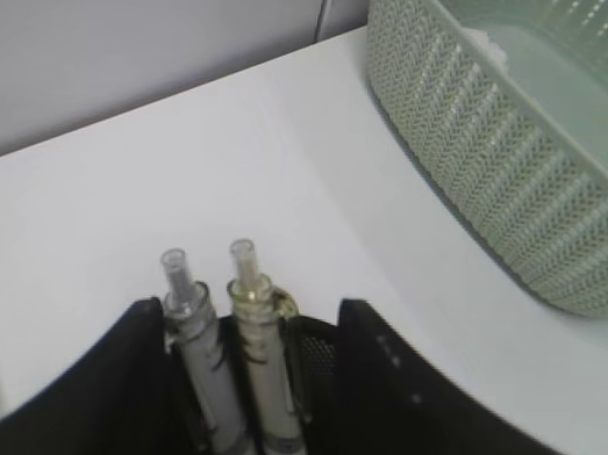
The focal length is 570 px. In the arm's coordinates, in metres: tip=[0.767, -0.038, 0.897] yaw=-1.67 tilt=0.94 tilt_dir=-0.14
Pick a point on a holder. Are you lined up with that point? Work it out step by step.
Holder: pixel (480, 132)
Where the gripper would land if lowered vertically: (223, 435)
Offset right in the picture ≈ 0.098 m
Offset up in the picture ≈ 0.105 m
Picture right, in the arm's axes = (cos(yaw), sin(yaw)) = (cos(-1.67), sin(-1.67)) = (-0.099, -0.995)
Picture up, in the arm's axes = (-sin(yaw), cos(yaw)) = (0.995, -0.099)
Move = offset right · picture right + offset up · picture up = 0.098 · (-0.099, -0.995) + 0.105 · (0.995, -0.099) = (0.095, -0.108) m
Goal = tip + move = (0.767, -0.038) + (0.095, -0.108) = (0.862, -0.146) m
Distance to move = √(0.095² + (-0.108)²) = 0.144 m
Lined up (within 0.02 m)? 0.144 ≥ 0.02, so no
